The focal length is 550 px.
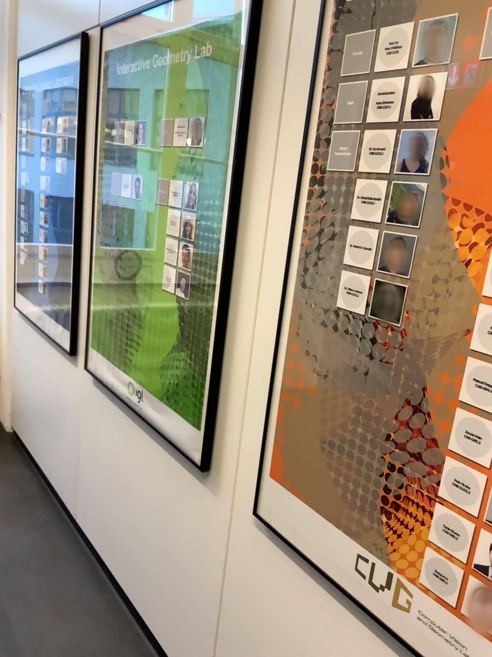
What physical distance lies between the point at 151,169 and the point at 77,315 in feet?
2.71

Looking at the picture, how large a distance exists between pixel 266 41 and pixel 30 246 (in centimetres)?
204

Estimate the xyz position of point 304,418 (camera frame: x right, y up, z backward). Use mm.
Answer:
(133, -215, -1213)

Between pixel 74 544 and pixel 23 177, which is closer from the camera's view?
pixel 74 544

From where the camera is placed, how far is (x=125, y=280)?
6.27 feet

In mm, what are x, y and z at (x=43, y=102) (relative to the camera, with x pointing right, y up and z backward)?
(-926, 1003, -2516)

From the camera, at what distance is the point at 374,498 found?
1.06m

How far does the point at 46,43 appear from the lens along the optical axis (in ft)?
8.22

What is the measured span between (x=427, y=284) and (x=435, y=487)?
1.15ft

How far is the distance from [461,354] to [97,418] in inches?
66.9

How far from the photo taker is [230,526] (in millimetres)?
1502

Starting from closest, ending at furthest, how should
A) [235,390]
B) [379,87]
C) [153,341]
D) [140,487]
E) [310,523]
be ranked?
[379,87] → [310,523] → [235,390] → [153,341] → [140,487]

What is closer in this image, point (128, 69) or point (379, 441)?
point (379, 441)

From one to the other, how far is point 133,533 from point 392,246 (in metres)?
1.54

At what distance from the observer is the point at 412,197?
37.7 inches

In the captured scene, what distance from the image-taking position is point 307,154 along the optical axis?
3.81ft

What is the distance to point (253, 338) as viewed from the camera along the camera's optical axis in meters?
1.37

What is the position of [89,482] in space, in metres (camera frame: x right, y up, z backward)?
(-0.68, -0.70, -2.38)

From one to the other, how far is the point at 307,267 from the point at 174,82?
30.5 inches

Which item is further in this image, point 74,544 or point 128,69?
point 74,544

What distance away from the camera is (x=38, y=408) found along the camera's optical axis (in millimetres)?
2943

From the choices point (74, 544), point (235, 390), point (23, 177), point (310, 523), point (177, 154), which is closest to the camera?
point (310, 523)

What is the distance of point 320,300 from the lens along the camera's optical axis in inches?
45.5
